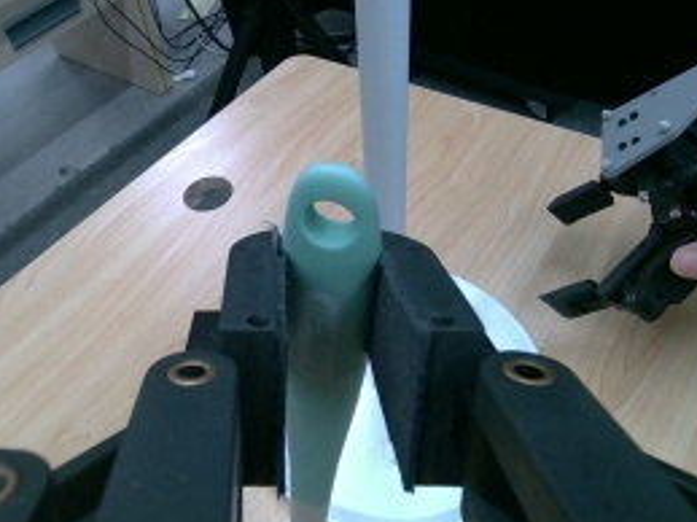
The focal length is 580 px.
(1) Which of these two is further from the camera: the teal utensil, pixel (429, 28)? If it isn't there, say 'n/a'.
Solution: Pixel (429, 28).
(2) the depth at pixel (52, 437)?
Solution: Approx. 0.396 metres.
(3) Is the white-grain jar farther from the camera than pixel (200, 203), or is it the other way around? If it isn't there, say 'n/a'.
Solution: n/a
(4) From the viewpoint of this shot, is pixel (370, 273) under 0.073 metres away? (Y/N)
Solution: N.
